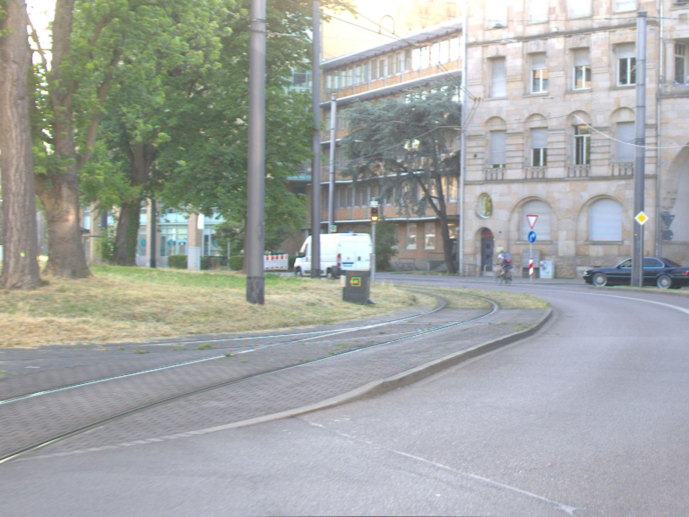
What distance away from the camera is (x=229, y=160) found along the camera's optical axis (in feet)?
195

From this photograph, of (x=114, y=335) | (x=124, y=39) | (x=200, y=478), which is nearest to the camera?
(x=200, y=478)

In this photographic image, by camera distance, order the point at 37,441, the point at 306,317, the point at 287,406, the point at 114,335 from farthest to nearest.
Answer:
the point at 306,317, the point at 114,335, the point at 287,406, the point at 37,441

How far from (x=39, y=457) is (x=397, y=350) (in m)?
12.5

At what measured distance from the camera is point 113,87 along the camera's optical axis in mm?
37272

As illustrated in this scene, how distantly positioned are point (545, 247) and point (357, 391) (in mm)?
54611

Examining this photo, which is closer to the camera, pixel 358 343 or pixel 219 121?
pixel 358 343

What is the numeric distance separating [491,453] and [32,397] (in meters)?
5.69

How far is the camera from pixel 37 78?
28661mm

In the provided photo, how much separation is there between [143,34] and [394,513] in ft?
91.9

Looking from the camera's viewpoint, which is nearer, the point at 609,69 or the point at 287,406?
the point at 287,406

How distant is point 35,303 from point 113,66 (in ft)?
30.0

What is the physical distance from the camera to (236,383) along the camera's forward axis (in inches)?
684

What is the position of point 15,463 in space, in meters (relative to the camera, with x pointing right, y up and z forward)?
(-2.41, -1.49, 10.87)

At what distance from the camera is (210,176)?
5738 centimetres

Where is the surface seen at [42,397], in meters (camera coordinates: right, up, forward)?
(-3.16, -1.44, 15.52)

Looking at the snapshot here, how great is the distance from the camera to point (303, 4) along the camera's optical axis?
58547 millimetres

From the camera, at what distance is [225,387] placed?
55.1 ft

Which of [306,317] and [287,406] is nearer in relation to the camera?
[287,406]

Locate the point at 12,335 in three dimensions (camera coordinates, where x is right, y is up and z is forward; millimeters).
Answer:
(-5144, -1189, 22947)

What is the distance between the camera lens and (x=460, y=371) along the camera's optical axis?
19740 mm

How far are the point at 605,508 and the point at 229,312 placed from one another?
762 inches

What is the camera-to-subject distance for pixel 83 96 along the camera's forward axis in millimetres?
35763
